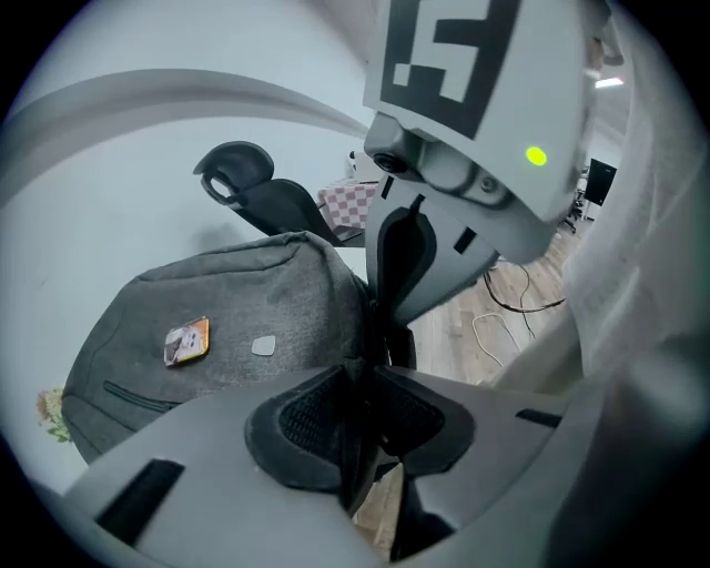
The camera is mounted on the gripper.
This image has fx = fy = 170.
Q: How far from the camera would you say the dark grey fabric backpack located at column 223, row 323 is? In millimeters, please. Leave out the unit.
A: 147
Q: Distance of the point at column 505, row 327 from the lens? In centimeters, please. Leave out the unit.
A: 81
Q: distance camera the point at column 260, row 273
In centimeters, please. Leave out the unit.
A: 18
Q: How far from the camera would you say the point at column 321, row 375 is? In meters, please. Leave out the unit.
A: 0.08
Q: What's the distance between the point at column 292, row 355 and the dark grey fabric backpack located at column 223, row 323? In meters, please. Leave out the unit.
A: 0.09
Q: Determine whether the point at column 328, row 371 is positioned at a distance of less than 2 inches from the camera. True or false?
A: False
